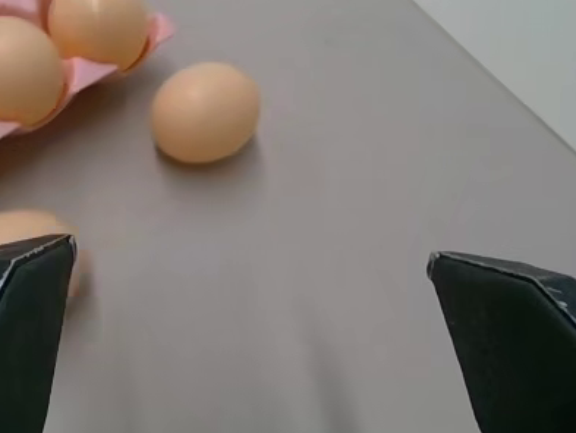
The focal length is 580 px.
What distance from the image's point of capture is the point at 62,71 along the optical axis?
0.199 m

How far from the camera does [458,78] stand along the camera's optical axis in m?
0.328

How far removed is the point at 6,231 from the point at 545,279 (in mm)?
147

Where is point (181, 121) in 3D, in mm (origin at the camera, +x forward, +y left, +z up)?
(215, 40, 36)

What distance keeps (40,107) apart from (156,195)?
53 millimetres

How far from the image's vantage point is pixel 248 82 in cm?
23.1

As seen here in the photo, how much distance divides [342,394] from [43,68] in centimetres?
15.3

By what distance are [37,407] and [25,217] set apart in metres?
0.111

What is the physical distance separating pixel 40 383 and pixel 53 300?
14mm

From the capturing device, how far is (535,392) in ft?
0.252

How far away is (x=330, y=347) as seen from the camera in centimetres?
21.2

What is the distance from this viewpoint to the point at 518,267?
0.282ft

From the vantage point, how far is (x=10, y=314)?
6.6 centimetres

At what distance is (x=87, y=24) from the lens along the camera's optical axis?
0.672ft

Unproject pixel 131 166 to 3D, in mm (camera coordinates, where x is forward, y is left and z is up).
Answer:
(221, 61, 20)

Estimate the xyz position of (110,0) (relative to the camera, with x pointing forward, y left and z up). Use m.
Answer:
(0.209, 0.066, 0.080)

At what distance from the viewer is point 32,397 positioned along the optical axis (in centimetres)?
7.3

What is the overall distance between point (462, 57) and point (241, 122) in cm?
17.0
